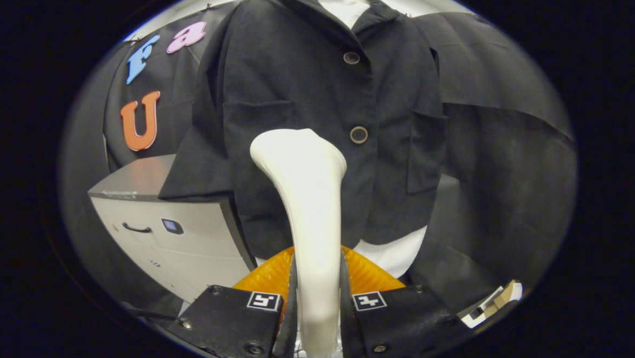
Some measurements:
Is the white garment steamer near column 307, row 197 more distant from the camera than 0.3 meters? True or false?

false

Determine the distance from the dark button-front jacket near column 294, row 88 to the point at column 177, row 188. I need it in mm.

The distance is about 258 millimeters.

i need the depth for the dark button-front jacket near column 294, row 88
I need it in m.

About 0.198 meters from the camera.

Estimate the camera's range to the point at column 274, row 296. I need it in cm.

Looks like 6.5 centimeters.

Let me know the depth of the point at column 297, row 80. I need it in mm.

The camera is 195 millimeters from the point at column 297, row 80.

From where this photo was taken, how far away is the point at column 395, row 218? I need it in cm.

Somewhere near 29.3 centimeters.

